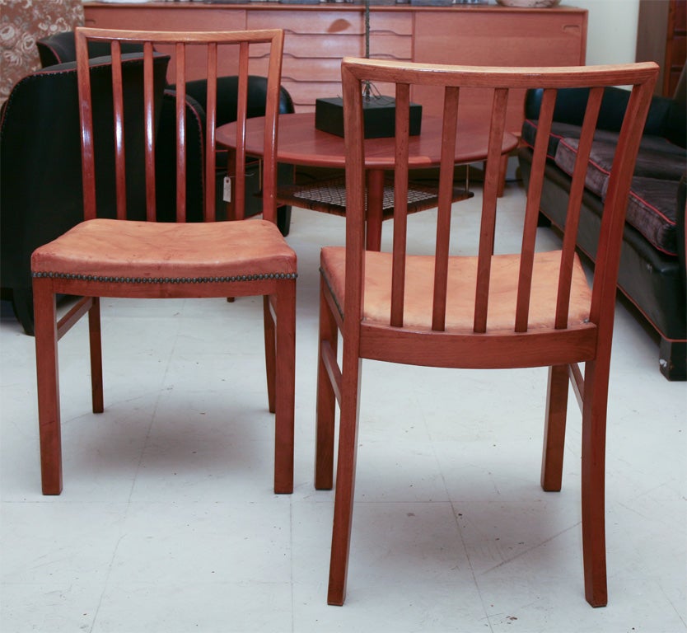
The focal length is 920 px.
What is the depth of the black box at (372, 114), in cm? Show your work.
Edge pixels: (315, 116), (421, 116)
Actual span ≈ 34.5 cm
Span in pixels = 421 - 315 = 106 px
Depth = focal length × actual span / span in pixels = 920 × 34.5 / 106 = 299.4 cm
